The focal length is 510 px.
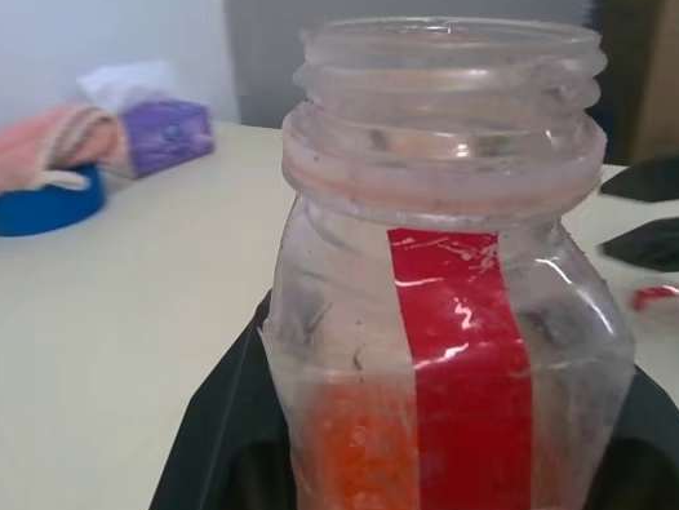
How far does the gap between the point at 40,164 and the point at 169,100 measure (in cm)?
22.2

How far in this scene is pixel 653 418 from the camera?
0.205 ft

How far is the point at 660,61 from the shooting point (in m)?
0.83

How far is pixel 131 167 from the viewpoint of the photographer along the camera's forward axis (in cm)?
59.1

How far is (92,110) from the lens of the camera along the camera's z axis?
0.53m

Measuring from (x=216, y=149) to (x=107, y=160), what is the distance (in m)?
0.18

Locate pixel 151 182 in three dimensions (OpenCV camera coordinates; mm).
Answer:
(-218, -84, 601)

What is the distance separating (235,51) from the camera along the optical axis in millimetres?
832

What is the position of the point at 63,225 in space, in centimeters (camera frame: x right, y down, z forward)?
(-26.9, -2.9, 50.8)

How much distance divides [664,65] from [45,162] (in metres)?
0.94

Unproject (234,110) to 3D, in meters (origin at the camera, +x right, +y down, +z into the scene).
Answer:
(-0.180, -0.248, 0.877)

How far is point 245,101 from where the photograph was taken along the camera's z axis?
2.851 feet

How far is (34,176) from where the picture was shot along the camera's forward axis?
0.47m

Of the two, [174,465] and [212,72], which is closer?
[174,465]

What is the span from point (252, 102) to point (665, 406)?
0.87 meters

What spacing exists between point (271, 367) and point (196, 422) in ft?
0.04

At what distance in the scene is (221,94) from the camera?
2.775 feet

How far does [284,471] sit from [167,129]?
0.62 metres

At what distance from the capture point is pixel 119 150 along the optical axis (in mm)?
559
